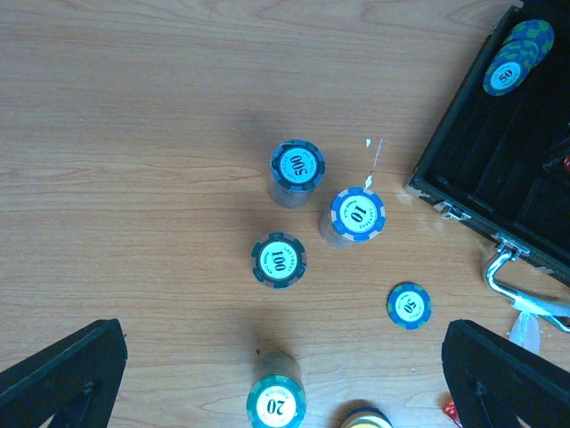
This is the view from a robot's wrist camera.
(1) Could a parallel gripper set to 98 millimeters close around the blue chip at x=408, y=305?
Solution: Yep
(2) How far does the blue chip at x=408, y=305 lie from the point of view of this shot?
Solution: 30.8 centimeters
